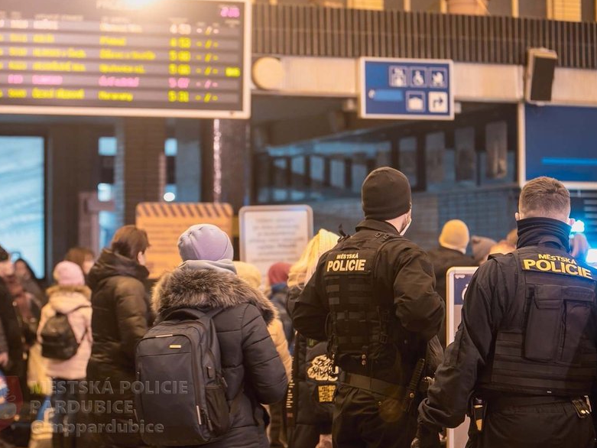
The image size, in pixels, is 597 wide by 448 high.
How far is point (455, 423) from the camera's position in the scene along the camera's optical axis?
8.13 metres

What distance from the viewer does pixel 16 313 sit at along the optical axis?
19251 mm

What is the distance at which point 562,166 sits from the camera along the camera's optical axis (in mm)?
23672

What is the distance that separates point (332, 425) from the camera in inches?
415

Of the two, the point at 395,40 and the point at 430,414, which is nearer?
the point at 430,414

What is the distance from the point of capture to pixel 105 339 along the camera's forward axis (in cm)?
1275

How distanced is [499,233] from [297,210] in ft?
12.8

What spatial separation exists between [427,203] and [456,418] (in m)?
17.9

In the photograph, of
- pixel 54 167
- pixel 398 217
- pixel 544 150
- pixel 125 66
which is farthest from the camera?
pixel 54 167

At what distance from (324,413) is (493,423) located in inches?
126

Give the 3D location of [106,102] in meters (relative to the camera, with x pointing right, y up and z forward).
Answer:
(-1.70, 1.08, 18.59)

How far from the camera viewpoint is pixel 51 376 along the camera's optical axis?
18235 mm

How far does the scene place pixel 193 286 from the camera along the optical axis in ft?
29.6

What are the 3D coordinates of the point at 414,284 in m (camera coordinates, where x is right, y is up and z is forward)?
(0.49, -0.25, 8.85)

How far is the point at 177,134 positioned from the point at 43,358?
991 centimetres

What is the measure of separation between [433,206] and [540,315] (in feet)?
57.6

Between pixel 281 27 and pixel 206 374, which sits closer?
pixel 206 374

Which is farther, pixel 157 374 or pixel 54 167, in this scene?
pixel 54 167

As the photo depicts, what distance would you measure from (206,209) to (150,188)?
1623 mm

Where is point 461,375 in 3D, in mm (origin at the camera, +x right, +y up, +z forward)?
(626, -584, 8063)

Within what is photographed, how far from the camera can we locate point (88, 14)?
60.6 ft

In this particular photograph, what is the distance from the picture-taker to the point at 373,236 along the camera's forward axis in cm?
955

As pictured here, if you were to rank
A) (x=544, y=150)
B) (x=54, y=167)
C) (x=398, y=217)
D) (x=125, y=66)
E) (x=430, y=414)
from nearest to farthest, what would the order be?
(x=430, y=414) → (x=398, y=217) → (x=125, y=66) → (x=544, y=150) → (x=54, y=167)
